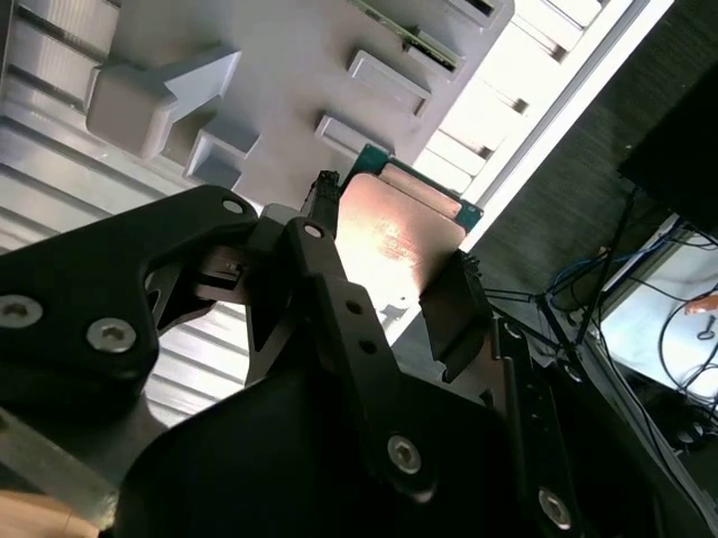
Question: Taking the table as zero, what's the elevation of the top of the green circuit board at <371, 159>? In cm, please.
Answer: around 19.0 cm

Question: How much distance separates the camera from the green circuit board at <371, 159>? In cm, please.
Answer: around 13.5 cm

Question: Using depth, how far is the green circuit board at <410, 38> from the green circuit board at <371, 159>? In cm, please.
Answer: around 17.6 cm

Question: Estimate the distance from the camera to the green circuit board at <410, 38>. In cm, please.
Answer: around 27.2 cm

